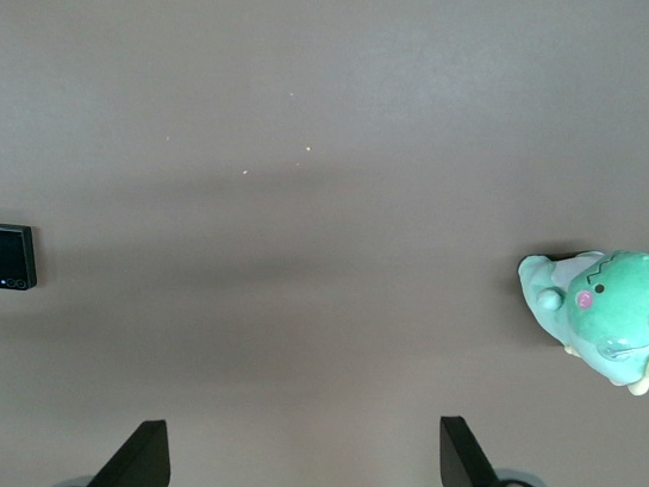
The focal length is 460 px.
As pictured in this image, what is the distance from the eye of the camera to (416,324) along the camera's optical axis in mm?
589

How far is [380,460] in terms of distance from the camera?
0.648 meters

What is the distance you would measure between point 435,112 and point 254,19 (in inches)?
8.79

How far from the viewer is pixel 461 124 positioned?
0.522 m

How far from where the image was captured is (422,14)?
0.496m

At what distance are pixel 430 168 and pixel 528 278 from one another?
0.171 metres

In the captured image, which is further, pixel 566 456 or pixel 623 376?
pixel 566 456

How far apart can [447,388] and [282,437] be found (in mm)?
242

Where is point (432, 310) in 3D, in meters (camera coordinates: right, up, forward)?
(0.138, -0.085, 0.582)

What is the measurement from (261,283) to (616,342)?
1.285ft

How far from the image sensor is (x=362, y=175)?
0.545m

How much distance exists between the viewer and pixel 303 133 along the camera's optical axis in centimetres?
53.7

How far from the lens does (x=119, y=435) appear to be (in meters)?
0.668

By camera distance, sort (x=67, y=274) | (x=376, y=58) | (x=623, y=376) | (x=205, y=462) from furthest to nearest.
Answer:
(x=205, y=462) > (x=67, y=274) > (x=376, y=58) > (x=623, y=376)

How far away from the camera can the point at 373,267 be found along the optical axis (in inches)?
22.56

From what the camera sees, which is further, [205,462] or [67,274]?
[205,462]

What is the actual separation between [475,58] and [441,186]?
0.467 feet

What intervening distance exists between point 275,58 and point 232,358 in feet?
1.253

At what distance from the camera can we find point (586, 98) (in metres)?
0.504

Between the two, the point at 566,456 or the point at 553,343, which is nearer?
the point at 553,343

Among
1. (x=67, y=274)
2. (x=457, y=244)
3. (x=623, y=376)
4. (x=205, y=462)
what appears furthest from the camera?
(x=205, y=462)

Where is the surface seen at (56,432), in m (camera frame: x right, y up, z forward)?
(-0.396, -0.280, 0.675)

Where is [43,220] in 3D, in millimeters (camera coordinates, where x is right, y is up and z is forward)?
(-356, 28, 588)
